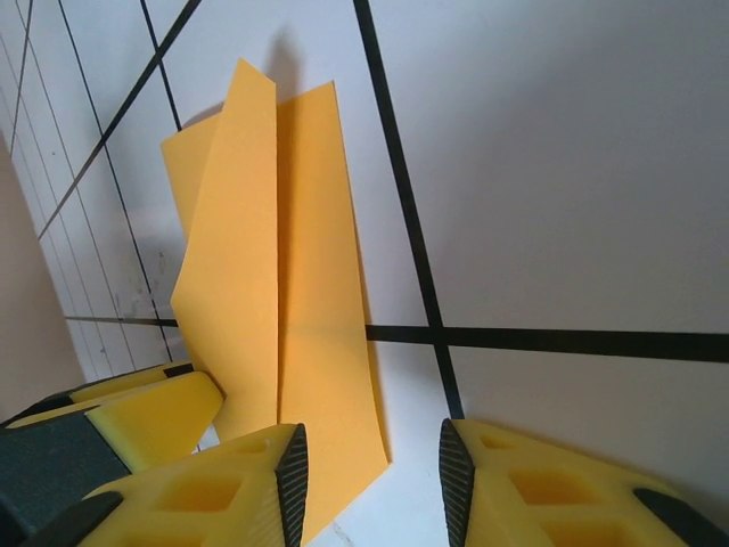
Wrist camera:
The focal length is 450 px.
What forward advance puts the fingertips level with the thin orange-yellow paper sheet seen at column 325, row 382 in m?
0.033
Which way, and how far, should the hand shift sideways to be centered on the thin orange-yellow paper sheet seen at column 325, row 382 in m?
0.013 to the left
